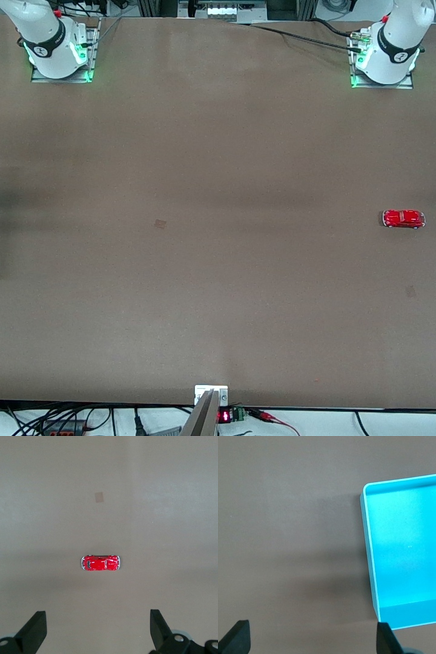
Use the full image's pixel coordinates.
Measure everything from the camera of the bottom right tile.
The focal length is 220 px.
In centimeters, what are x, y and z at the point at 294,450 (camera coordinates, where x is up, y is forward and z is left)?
(22.8, 52.2, 7.9)

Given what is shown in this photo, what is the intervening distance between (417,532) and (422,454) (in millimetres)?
191

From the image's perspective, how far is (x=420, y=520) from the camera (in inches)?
21.44

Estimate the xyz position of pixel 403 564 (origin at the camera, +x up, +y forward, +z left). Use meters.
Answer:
(-0.050, 0.557, -0.198)

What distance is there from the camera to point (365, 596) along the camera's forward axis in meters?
0.57

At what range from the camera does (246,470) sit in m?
0.53

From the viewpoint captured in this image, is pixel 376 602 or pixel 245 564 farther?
pixel 245 564

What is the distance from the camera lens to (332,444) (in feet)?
1.71

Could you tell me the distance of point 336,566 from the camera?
1.822 feet

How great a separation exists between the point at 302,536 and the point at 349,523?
0.396 ft

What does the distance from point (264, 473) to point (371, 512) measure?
0.917 ft

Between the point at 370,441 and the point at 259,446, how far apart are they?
0.874 feet

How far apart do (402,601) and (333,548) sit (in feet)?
0.76

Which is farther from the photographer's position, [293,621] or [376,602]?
[293,621]

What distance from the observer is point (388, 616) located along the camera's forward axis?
1.713 feet

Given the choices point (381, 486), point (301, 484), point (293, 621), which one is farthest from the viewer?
point (293, 621)

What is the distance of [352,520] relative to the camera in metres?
0.54

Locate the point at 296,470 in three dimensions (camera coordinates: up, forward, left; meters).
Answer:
(0.181, 0.528, 0.074)

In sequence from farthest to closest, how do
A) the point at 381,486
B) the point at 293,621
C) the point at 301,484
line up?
the point at 293,621
the point at 301,484
the point at 381,486

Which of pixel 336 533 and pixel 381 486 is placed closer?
pixel 381 486

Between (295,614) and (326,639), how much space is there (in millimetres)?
107

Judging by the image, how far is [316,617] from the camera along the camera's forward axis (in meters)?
0.57

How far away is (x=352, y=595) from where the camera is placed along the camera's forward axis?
56.5 centimetres
